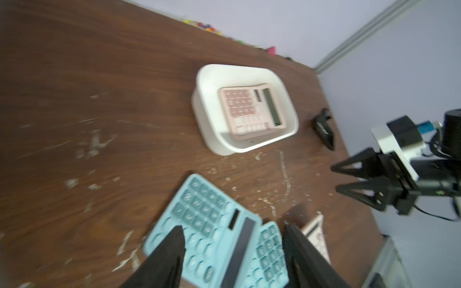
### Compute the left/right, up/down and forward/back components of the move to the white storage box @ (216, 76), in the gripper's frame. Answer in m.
0.030 m left, 0.052 m up and 0.279 m forward

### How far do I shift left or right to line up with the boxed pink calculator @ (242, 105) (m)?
0.023 m right

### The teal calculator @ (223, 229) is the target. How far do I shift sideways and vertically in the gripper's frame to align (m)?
0.014 m left and 0.141 m down

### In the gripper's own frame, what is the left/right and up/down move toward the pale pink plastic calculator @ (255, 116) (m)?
0.054 m right and 0.031 m down

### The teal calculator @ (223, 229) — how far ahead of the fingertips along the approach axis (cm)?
10.6 cm

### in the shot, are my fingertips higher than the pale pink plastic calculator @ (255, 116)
no

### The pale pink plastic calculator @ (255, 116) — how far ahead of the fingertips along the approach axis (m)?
0.295 m

